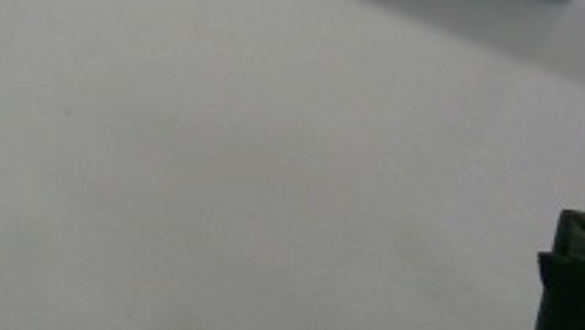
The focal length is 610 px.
Question: Based on this photo, what's the distance between point (200, 328) and point (326, 166) in inches? Tell me briefly.
Answer: Estimated: 2.5 inches.

Question: distance between point (107, 71) and point (390, 48) in inches? Tell me briefly.
Answer: About 3.8 inches.

Question: Say the depth of point (275, 124). Report lengths in inches. Tell me briefly.
Answer: Somewhere near 7.5 inches.

Question: distance from camera to point (107, 71) in inches? Tell me briefly.
Answer: Roughly 7.7 inches.

Question: I'm trying to figure out if point (390, 48) or point (200, 328) is closer to the camera. Which? Tell me briefly.
Answer: Should be point (200, 328).

